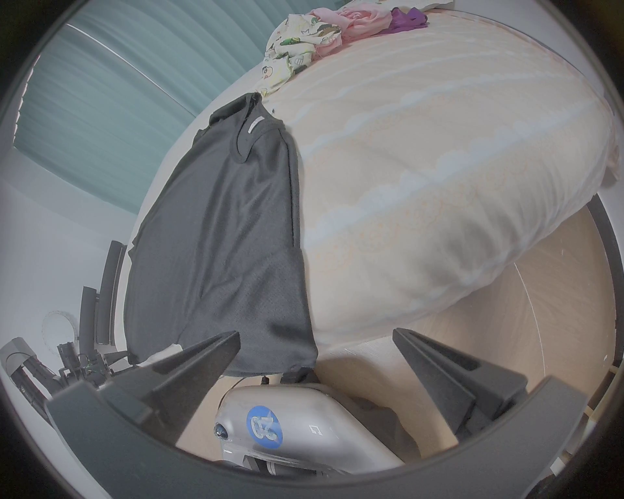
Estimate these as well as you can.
1. quick q: the point at (367,365) farther from cam than the point at (406,195)? Answer yes or no.
Yes
2. What depth would a depth sensor at the camera report for the point at (170,213)? Use meters. Number only.
0.260
3. Less than 0.3 m from the camera: is that where the point at (359,351) is? Answer yes or no.
No
4. Please tell me the depth of the point at (366,361) as seen from the camera. Use meters. Number only.
0.403
